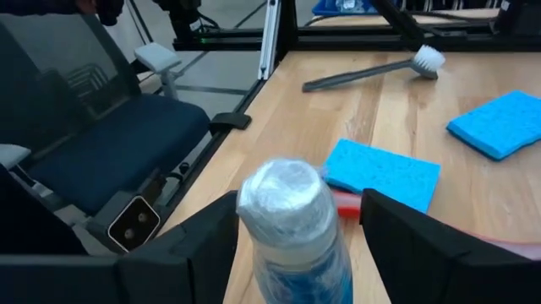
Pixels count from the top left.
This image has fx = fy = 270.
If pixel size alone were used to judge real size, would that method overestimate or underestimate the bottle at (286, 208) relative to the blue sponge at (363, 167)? Overestimate.
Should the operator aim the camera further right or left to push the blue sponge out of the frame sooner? Left.
